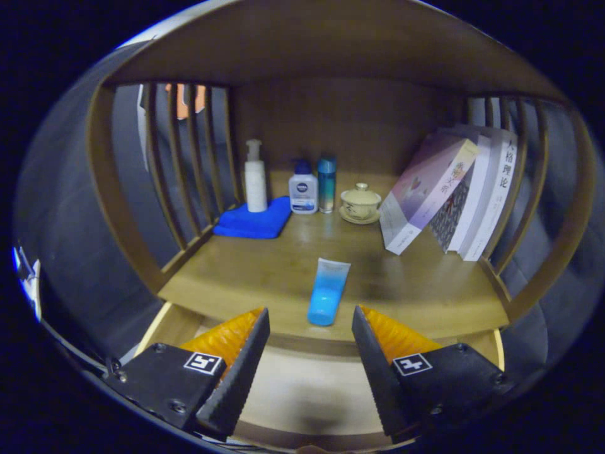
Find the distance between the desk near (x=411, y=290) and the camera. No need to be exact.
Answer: 9 in
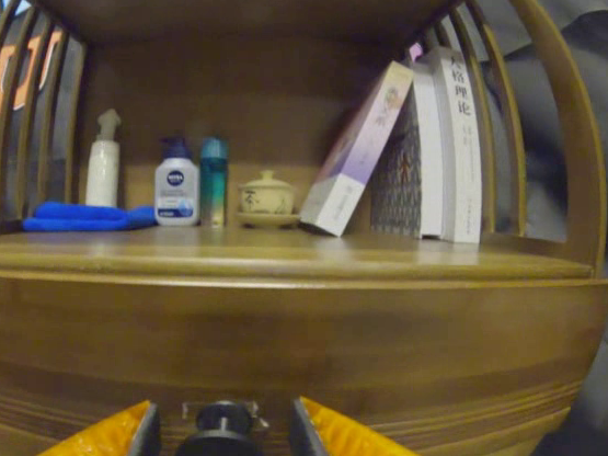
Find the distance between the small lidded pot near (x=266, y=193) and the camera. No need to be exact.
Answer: 17 in
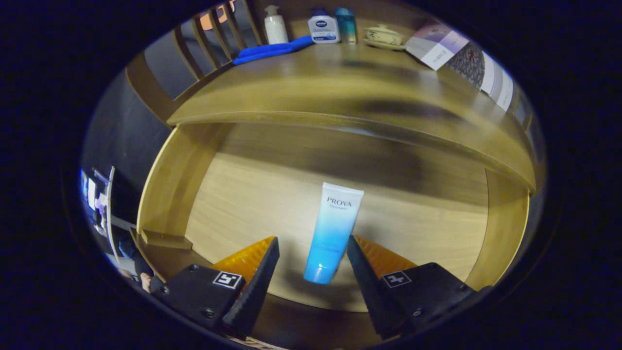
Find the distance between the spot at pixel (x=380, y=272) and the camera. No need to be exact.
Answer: 3 in
